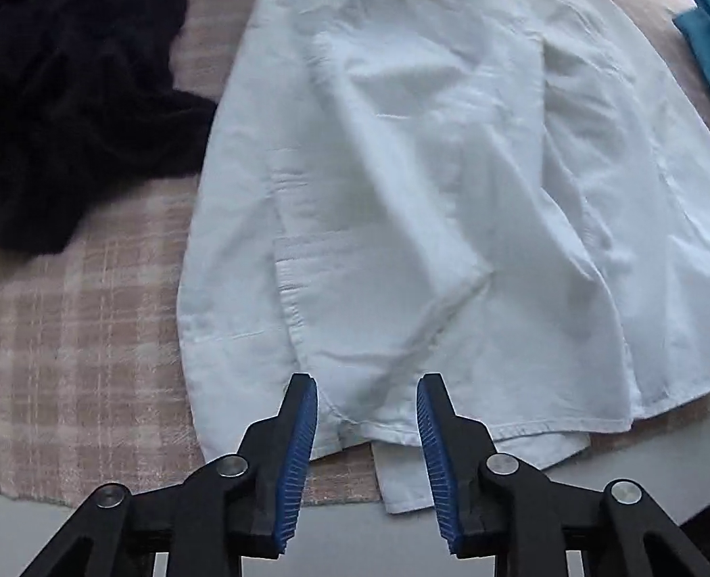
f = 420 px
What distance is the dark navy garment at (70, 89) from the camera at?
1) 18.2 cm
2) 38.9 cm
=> 1
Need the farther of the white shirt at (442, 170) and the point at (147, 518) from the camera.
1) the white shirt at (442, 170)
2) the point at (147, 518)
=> 1
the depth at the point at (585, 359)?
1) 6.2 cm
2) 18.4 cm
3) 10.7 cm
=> 2
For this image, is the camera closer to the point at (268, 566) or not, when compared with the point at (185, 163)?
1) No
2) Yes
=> 2
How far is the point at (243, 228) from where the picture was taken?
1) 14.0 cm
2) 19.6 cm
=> 2
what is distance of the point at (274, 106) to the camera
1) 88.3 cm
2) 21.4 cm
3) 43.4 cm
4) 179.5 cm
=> 2
